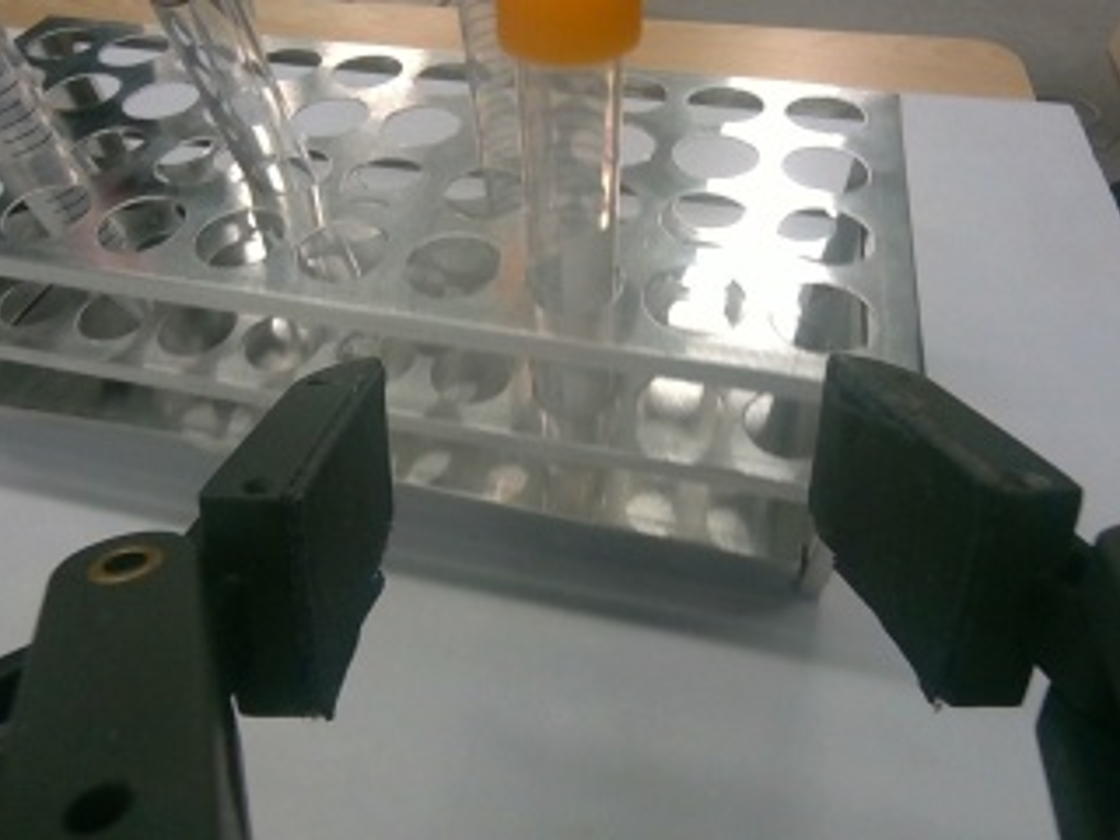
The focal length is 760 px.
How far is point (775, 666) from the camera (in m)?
0.171
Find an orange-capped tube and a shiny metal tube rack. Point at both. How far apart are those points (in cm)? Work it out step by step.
Orange-capped tube: at (551, 36), depth ≈ 10.2 cm
Shiny metal tube rack: at (145, 323), depth ≈ 17.4 cm
Offset in the image plane ≈ 9.8 cm
Depth offset = 17.4 − 10.2 = 7.2 cm
Straight-line distance = √(offset in the image plane² + depth offset²) = √(9.8² + 7.2²) = 12.2 cm
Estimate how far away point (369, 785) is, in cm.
15.8
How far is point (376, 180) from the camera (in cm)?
16.5
